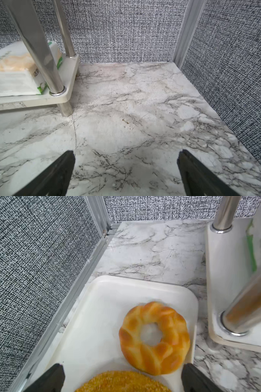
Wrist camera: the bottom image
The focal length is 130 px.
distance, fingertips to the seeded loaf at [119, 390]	0.07 metres.
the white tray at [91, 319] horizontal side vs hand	Left.
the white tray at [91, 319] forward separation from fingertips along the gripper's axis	0.15 metres.
